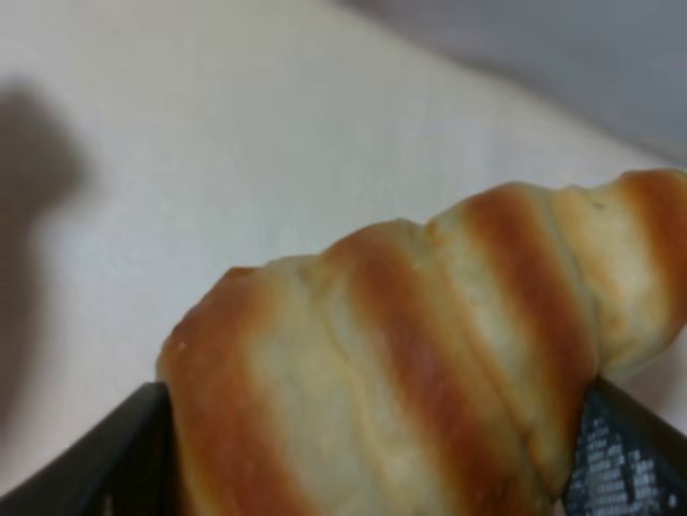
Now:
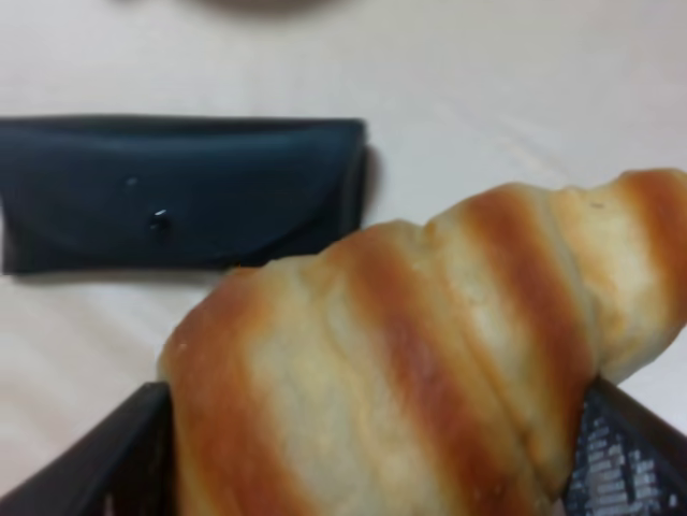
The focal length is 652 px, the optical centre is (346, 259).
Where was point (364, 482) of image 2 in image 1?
moved
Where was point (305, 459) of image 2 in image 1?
moved
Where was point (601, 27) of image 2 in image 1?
out of view
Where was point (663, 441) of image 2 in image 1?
on the gripper
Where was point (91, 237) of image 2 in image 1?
out of view
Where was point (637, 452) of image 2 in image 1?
on the gripper
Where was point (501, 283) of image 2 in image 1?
moved
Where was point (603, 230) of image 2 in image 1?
moved
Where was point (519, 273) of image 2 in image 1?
moved
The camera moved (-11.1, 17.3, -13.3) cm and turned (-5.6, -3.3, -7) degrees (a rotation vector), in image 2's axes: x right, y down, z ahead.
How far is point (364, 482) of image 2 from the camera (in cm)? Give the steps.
Match in image 1: it moved, so can't triangulate
Depth ≈ 8.6 cm
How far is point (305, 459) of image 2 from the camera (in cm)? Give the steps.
Match in image 1: it moved, so can't triangulate
Depth ≈ 8.6 cm
